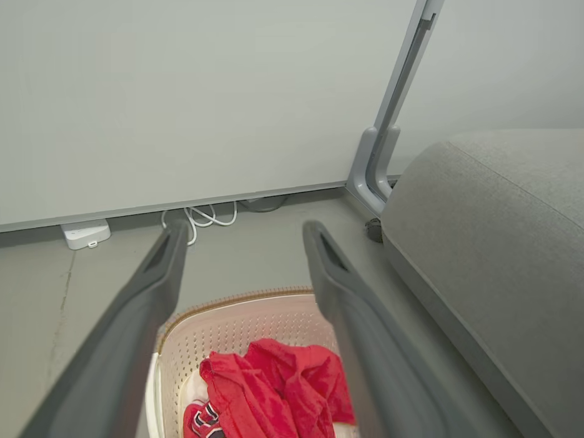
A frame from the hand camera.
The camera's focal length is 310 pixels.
Q1. What's the camera's distance to the basket at (230, 323)? Roughly is fine. Don't use digits.
A1. forty-six centimetres

Q2. Estimate how far from the lens point (486, 320) is. Roughly is fine. Don't use digits.
A2. forty-nine centimetres

Q3. What's the distance from my viewpoint to point (290, 235)? Roughly is fine. Don't use digits.
A3. eighty centimetres

Q4. Calculate the distance from point (572, 326) to the basket at (230, 323). Roughly is fine. Don't use digits.
A4. forty-three centimetres

Q5. How far away does point (575, 353) sit from the point where this was shot? Roughly is fine. Don't use digits.
A5. thirty-eight centimetres

Q6. From the camera, how far is point (361, 169)? Roughly is fine. Don't use digits.
A6. eighty-eight centimetres

Q7. Estimate how far from the lens point (572, 326) is. Roughly is fine. Don't use digits.
A7. thirty-eight centimetres

Q8. Report the depth value at point (538, 261). Roughly is fine. Don't use digits.
A8. forty-two centimetres

